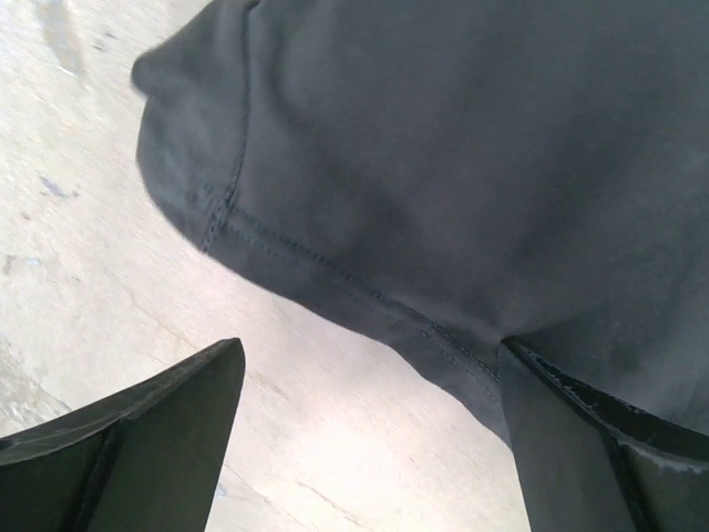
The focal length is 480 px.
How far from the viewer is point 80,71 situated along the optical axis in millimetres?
153

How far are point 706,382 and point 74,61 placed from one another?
20.5 centimetres

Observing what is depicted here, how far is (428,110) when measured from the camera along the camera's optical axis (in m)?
0.114

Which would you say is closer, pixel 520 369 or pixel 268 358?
pixel 520 369

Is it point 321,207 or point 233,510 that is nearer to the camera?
point 321,207

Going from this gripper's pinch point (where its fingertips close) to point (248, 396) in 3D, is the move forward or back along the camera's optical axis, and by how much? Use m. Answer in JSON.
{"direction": "forward", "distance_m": 0.072}

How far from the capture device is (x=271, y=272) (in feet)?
0.514

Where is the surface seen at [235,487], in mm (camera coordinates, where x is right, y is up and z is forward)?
(-69, -129, 283)

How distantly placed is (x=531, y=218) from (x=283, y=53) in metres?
0.074

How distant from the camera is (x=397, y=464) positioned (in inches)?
8.25

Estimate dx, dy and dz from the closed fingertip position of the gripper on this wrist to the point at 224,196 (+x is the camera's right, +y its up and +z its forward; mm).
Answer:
(-44, 46, 0)

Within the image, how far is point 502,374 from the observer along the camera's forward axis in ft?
0.449

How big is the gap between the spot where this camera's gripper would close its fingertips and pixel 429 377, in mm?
30

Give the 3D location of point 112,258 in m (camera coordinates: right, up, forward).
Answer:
(-0.097, 0.003, 0.201)

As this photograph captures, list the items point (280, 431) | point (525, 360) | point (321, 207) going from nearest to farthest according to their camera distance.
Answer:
point (525, 360), point (321, 207), point (280, 431)

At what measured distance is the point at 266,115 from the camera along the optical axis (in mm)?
129

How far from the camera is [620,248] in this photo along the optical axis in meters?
0.113

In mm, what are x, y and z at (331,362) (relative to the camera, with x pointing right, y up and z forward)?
(-8, -37, 186)

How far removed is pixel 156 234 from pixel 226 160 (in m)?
0.057

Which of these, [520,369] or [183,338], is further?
[183,338]

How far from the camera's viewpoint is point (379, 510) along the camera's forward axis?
237 millimetres

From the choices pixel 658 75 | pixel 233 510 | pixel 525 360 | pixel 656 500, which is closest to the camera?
pixel 656 500

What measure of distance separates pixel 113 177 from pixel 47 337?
134 millimetres

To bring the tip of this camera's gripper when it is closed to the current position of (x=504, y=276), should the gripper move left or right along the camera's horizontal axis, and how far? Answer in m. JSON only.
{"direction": "right", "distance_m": 0.037}

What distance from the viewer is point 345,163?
5.10 inches

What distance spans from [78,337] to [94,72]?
0.148 m
